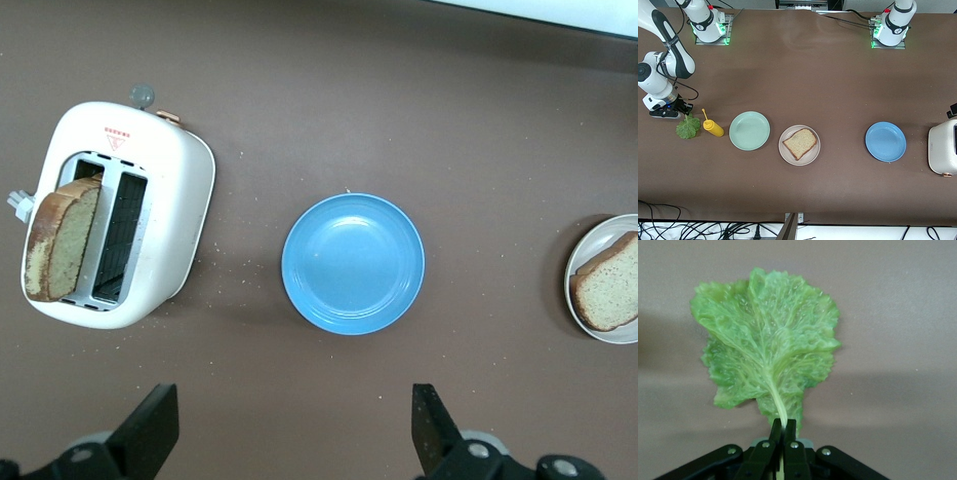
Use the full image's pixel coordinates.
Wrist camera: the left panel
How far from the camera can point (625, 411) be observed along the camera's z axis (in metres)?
0.638

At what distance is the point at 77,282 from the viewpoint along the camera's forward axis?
38.9 centimetres

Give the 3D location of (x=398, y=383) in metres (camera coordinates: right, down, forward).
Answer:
(0.120, 0.216, 0.598)

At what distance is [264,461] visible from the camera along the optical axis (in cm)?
59.3

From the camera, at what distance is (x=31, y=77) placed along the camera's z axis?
50.8 centimetres

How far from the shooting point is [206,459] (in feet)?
1.919

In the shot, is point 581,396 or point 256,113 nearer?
point 256,113

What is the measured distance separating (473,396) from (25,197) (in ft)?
2.271

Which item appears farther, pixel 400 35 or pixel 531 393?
pixel 531 393

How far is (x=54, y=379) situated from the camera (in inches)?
21.71

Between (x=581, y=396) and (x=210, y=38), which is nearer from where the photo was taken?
(x=210, y=38)

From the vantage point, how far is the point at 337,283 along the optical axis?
564mm

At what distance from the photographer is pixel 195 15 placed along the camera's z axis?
518mm

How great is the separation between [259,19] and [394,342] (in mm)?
489

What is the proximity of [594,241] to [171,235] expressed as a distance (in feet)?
1.954

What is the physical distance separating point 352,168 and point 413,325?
9.69 inches

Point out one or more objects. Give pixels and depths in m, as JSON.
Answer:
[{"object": "blue plate", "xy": [352, 262], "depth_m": 0.563}, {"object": "white toaster", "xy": [174, 197], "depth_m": 0.389}, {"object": "beige plate", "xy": [602, 336], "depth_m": 0.597}]

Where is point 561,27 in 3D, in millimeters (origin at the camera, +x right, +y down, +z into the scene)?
(347, -302, 562)
